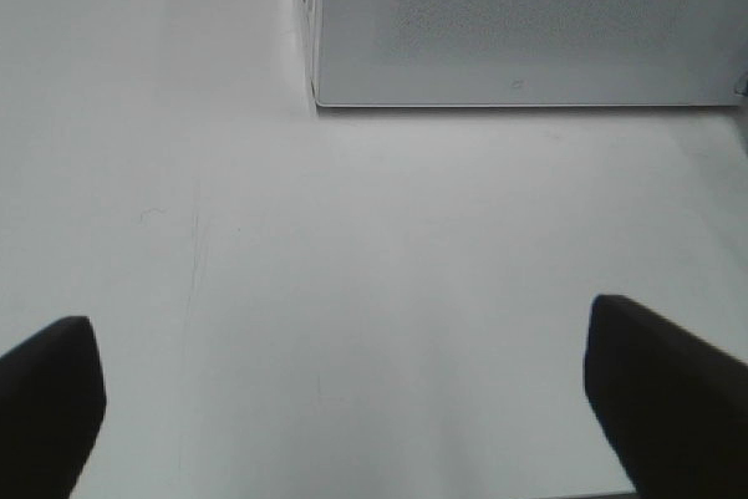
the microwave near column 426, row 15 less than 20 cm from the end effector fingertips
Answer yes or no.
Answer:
no
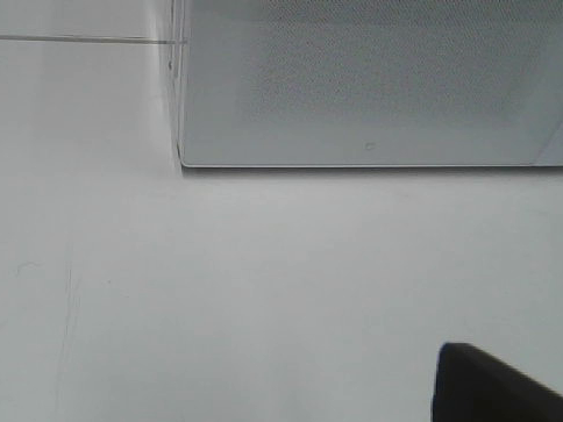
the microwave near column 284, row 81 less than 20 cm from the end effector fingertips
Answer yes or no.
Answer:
no
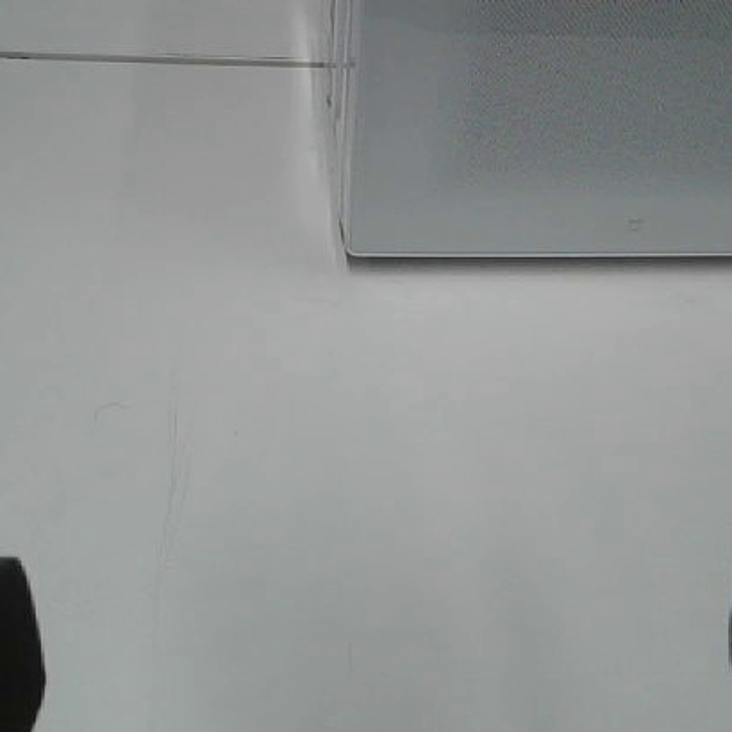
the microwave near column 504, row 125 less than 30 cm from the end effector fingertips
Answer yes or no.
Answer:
no
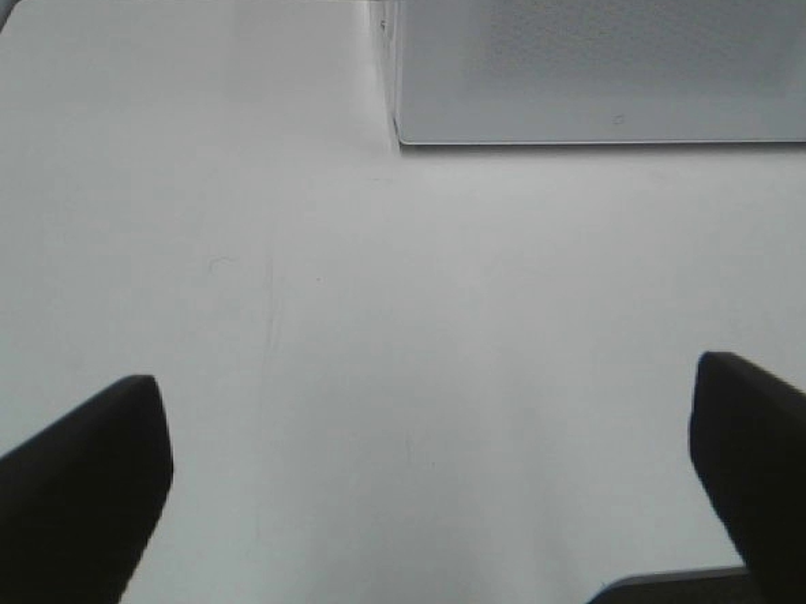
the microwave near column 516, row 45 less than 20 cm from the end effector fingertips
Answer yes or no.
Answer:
no
